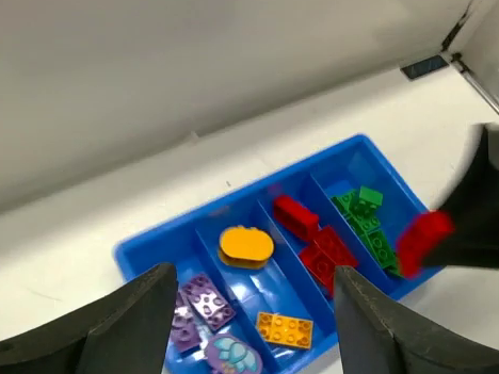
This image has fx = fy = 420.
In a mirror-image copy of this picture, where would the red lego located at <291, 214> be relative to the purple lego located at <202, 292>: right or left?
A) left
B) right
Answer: A) left
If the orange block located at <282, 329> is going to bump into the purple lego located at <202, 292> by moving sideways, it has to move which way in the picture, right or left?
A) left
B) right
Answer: A) left
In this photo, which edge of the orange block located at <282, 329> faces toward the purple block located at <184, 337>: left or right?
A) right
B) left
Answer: B) left
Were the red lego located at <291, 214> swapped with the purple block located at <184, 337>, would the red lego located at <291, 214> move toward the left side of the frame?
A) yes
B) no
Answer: A) yes
